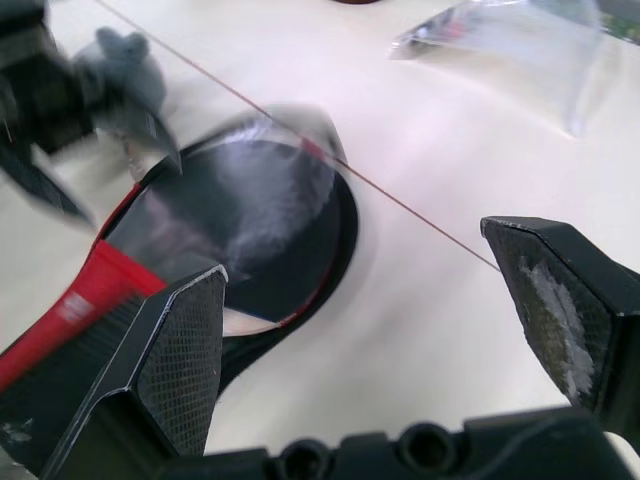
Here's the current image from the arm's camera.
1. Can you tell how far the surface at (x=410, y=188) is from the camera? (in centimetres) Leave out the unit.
34.0
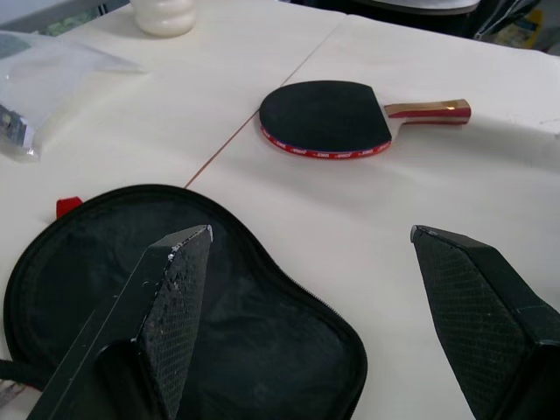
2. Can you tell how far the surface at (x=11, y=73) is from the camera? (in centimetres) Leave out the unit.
39.7
